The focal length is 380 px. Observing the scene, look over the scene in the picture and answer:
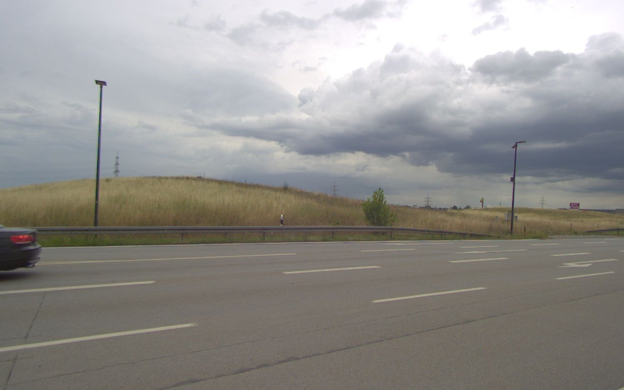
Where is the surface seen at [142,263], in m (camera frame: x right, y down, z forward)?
(-4.32, 1.69, 9.54)

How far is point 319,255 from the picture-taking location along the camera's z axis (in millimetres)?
12222

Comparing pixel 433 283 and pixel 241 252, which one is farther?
pixel 241 252

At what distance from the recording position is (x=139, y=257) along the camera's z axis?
35.9ft

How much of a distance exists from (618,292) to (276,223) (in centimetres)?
1861

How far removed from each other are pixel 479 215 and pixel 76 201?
128 ft

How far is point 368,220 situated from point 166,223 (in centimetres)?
1293

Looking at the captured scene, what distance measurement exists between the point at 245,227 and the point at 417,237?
10195mm

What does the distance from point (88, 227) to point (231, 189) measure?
1785 centimetres

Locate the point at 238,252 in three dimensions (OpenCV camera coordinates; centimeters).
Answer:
(-243, 184, 1254)

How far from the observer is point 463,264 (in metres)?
10.8

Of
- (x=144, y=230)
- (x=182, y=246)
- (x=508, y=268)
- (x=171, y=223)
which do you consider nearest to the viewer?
(x=508, y=268)

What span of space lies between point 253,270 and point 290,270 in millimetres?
884

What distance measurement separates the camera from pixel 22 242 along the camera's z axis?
24.4 feet

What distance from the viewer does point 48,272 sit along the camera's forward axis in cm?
787

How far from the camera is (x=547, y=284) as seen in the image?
819 centimetres

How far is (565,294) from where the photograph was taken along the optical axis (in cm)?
720

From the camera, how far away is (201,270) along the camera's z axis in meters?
8.72

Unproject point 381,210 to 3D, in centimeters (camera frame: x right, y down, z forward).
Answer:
(471, 99, 2598)

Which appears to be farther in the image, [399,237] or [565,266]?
[399,237]

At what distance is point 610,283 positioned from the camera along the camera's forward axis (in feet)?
27.7

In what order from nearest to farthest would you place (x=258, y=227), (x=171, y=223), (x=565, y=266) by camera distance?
(x=565, y=266), (x=258, y=227), (x=171, y=223)

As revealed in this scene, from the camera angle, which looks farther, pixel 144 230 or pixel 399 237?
pixel 399 237
